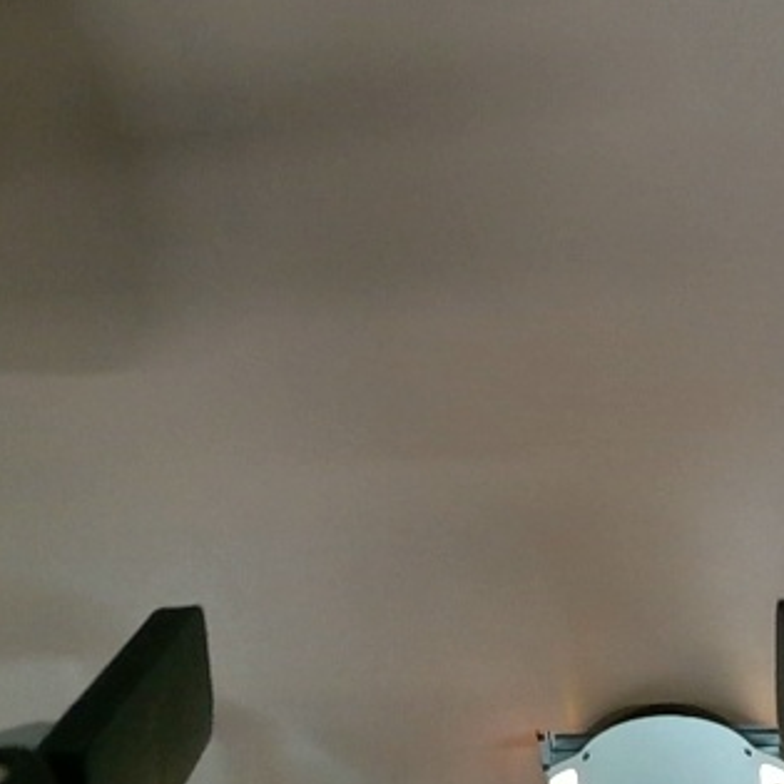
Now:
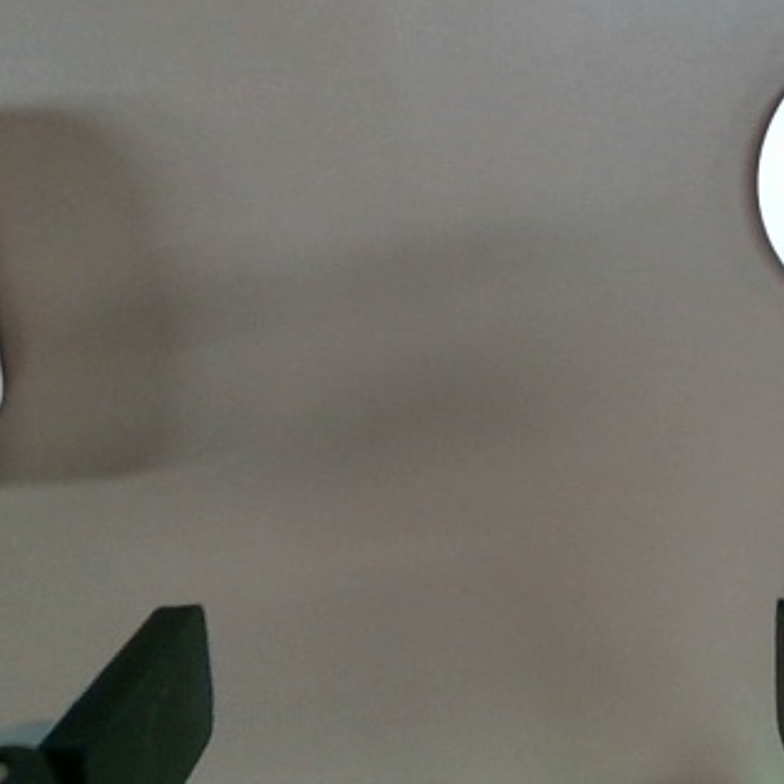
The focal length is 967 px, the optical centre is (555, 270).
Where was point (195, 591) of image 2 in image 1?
[184, 483]
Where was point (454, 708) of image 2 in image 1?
[455, 605]
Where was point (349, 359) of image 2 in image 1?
[361, 277]
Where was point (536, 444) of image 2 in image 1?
[570, 383]
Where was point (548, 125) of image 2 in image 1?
[633, 31]
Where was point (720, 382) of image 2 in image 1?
out of view
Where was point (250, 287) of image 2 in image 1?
[242, 187]
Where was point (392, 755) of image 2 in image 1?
[388, 636]
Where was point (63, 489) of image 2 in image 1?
[32, 376]
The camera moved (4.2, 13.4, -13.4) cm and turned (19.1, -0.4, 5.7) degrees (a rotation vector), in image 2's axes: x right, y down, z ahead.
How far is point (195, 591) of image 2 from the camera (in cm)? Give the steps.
Same point in image 1: (184, 483)
Lens distortion: small
Corrected for the turn = (184, 483) rotated by (-19.1, 0.4, -5.7) degrees = (180, 905)
Shift in y = 905 - 591 = 314 px
Pixels from centre = 905 - 270 = 635 px
Depth = (focal length × move down - pixels from centre × move ahead) / shift = (967 × 13.4 - 635 × (-13.4)) / 314 = (12957.8 - (-8509)) / 314 = 21466.8 / 314 = 68.4 cm
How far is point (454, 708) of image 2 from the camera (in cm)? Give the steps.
Same point in image 1: (455, 605)
Lens distortion: small
Corrected for the turn = (455, 605) rotated by (-19.1, 0.4, -5.7) degrees = (501, 1041)
Shift in y = 1041 - 708 = 333 px
Pixels from centre = 1041 - 270 = 771 px
Depth = (focal length × move down - pixels from centre × move ahead) / shift = (967 × 13.4 - 771 × (-13.4)) / 333 = (12957.8 - (-10331.4)) / 333 = 23289.2 / 333 = 69.9 cm
